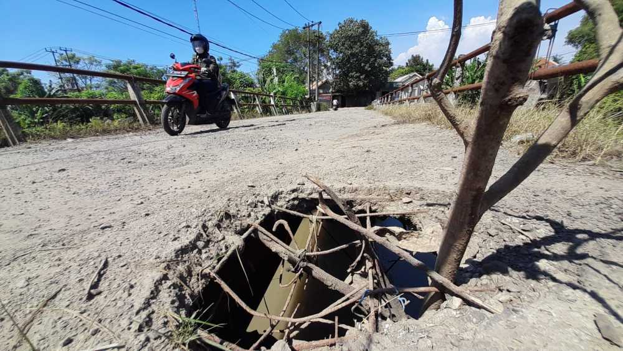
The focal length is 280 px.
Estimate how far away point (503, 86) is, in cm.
130.6
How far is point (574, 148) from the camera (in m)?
2.575
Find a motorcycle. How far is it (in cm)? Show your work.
Location: (192, 101)
Endpoints: (166, 85), (228, 123)
Apparent size = sqrt((228 - 166)^2 + (123 - 85)^2) = 73 px
Actual size ≈ 121.9 cm
Distance from the camera = focal length * actual size / apparent size = 280 * 121.9 / 73 = 467.6 cm
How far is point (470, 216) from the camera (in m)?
1.534
